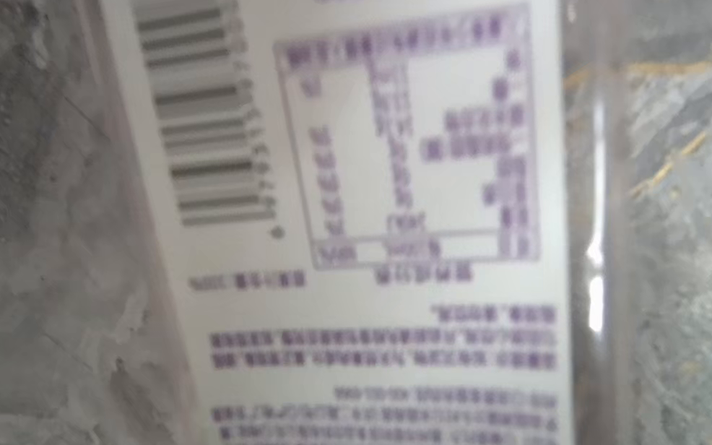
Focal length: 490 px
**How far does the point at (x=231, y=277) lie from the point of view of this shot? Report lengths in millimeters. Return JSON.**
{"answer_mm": 66}

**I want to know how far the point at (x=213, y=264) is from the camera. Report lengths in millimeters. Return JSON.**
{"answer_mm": 66}

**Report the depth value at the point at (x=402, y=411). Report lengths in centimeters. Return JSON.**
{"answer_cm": 6.2}

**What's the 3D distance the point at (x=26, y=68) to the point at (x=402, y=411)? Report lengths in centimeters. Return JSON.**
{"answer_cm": 10.9}

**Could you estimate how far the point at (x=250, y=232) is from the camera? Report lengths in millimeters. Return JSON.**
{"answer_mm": 63}

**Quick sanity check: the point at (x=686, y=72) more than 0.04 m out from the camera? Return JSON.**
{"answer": true}

